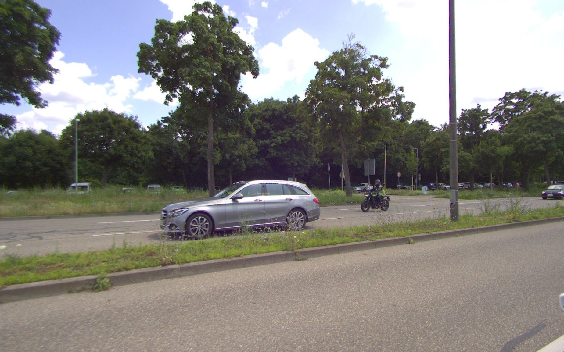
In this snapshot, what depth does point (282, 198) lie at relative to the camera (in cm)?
859

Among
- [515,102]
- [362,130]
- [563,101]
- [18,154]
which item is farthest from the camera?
[515,102]

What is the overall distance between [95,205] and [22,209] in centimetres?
268

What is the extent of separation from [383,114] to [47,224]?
20.4m

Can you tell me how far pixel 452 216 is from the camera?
9.05 meters

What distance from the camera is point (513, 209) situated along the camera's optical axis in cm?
995

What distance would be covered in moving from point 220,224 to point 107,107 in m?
30.2

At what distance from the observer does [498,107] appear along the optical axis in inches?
1735

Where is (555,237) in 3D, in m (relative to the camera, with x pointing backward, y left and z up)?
(-7.80, -7.13, -1.53)

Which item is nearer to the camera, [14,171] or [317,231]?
[317,231]

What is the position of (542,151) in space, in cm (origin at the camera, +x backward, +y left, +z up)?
(-4205, -3653, 324)

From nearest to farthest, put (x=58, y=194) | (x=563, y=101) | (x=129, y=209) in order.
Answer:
(x=129, y=209), (x=58, y=194), (x=563, y=101)

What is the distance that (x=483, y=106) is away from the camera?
48780 mm

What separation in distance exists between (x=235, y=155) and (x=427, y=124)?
141 ft

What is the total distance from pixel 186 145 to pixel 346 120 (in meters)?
21.9

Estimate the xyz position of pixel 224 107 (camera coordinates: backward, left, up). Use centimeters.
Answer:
(-2045, 395, 449)

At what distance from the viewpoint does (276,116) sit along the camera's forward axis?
1730 inches

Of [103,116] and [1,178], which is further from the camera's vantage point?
[1,178]

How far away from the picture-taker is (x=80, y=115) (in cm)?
2934

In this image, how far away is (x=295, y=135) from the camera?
135ft

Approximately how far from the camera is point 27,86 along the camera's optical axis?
15608 millimetres

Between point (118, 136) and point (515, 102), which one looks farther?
point (515, 102)

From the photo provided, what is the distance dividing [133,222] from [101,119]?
24.2m
